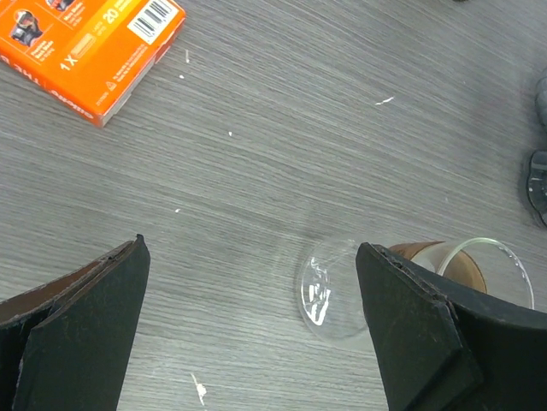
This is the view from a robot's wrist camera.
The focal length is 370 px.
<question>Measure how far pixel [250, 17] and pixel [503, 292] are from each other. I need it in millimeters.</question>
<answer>roughly 274 mm</answer>
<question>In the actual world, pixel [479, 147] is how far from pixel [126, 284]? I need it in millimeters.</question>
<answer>roughly 392 mm</answer>
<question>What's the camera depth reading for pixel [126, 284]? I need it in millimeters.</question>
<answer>roughly 122 mm</answer>
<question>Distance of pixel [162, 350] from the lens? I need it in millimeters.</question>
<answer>roughly 250 mm</answer>
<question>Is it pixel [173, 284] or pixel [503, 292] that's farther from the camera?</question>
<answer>pixel [173, 284]</answer>
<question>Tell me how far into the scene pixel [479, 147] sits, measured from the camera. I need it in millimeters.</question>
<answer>roughly 395 mm</answer>
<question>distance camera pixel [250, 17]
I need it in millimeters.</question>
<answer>roughly 308 mm</answer>
